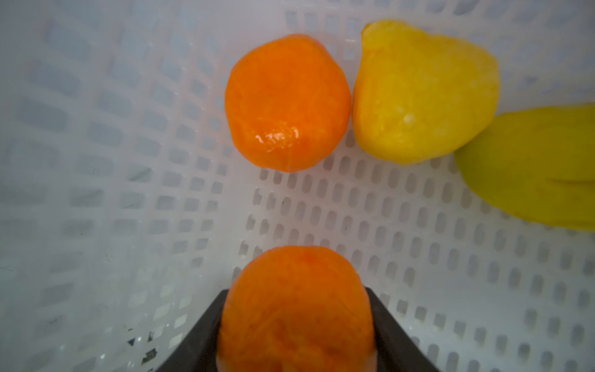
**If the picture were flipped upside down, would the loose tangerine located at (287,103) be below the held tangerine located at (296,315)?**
yes

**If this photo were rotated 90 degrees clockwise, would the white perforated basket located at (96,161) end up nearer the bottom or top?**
top

